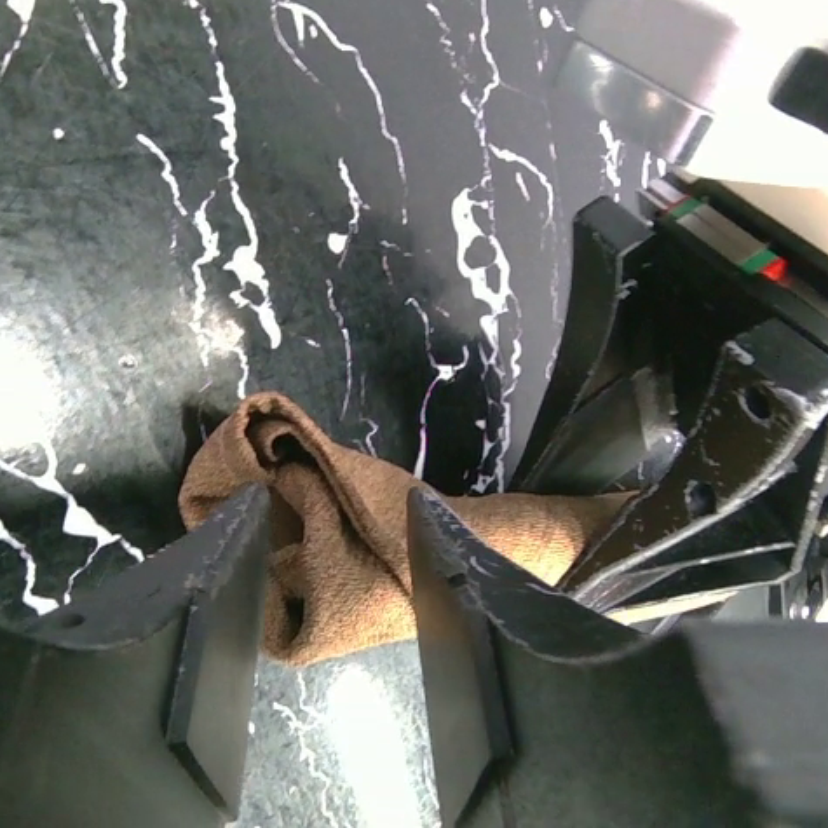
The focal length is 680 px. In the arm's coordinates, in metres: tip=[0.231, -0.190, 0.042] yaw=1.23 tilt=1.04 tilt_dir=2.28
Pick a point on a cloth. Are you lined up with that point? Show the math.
Cloth: at (339, 593)
Where the gripper would land if lowered straight down: (305, 497)
Gap right in the image: about 0.002 m
Gap up in the image: about -0.021 m
Image right, in the arm's axes = (cos(yaw), sin(yaw)) = (cos(1.23), sin(1.23)) = (0.334, 0.942)
Image up, in the arm's axes = (-sin(yaw), cos(yaw)) = (-0.942, 0.334)
Move = gap right * image right + gap up * image up = 0.002 * (0.334, 0.942) + (-0.021) * (-0.942, 0.334) = (0.020, -0.005) m
Goal = tip + move = (0.231, -0.190) + (0.020, -0.005) = (0.251, -0.195) m
Length of the move = sqrt(0.020^2 + (-0.005)^2) = 0.021 m
Lined up (within 0.02 m)? 0.021 >= 0.02, so no
